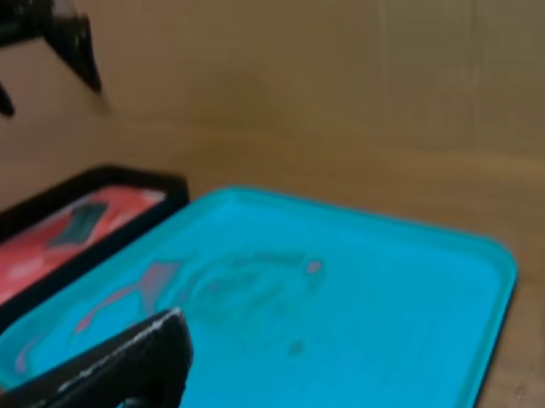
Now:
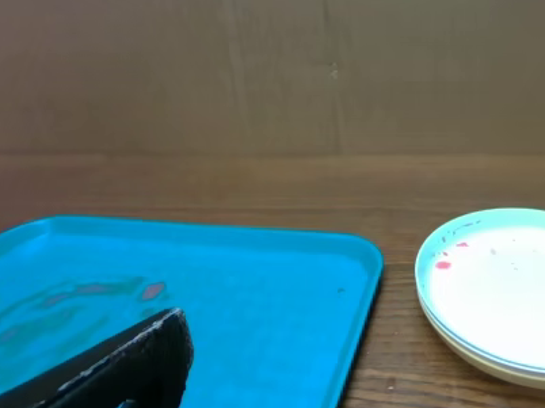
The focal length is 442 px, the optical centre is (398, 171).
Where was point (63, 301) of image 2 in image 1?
[247, 264]
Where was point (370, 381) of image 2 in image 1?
[502, 386]
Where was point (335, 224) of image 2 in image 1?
[469, 224]
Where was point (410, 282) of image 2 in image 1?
[540, 293]
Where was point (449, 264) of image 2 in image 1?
out of view
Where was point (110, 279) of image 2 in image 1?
[280, 251]
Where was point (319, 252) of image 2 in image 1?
[454, 251]
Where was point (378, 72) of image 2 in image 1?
[520, 75]
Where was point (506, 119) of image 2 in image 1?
out of view
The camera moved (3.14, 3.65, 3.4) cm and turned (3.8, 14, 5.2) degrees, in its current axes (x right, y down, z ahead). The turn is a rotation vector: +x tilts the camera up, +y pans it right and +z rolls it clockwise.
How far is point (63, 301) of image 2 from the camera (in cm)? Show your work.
Match in image 1: (247, 264)
Lens distortion: too large to triangulate
Estimated depth ~ 38.1 cm
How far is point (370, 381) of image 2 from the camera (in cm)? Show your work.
Match in image 1: (502, 386)
Lens distortion: small
With the camera's turn undone = (502, 386) rotated by (-3.8, -14, -5.2) degrees = (414, 410)
Disparity in x = 414 - 370 = 44 px
Pixels from centre = 414 - 398 = 16 px
Depth = (focal length * move right - pixels from centre * move ahead) / disparity = (442 * 3.14 - 16 * 3.4) / 44 = (1387.88 - 54.4) / 44 = 1333.48 / 44 = 30.3 cm
